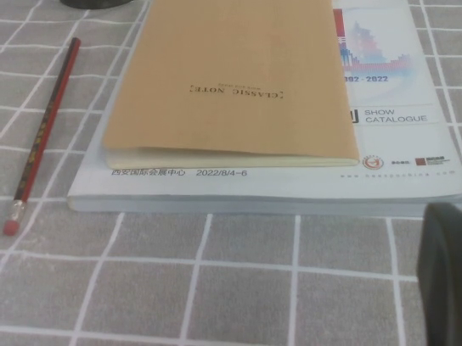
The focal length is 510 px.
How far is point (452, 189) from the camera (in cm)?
27.4
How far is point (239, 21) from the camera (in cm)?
38.2
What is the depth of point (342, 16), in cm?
40.7
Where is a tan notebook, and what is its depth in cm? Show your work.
Position in the image: (233, 82)
Edge pixels: (125, 74), (342, 71)
Span in the image = √((342 - 125)² + (74 - 71)²) = 217 px
Real span ≈ 14.3 cm
Distance from the camera = focal length × real span / span in the image = 510 × 14.3 / 217 = 33.6 cm
